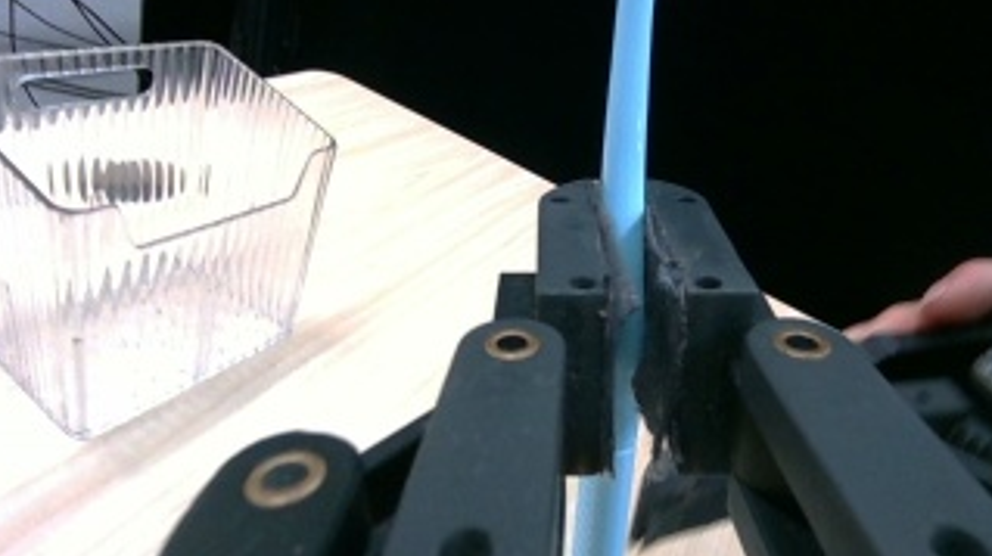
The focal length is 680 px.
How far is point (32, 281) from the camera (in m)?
0.220
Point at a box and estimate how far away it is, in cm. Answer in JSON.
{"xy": [138, 166], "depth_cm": 30.4}
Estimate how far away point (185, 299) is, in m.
0.250
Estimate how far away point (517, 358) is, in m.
0.068
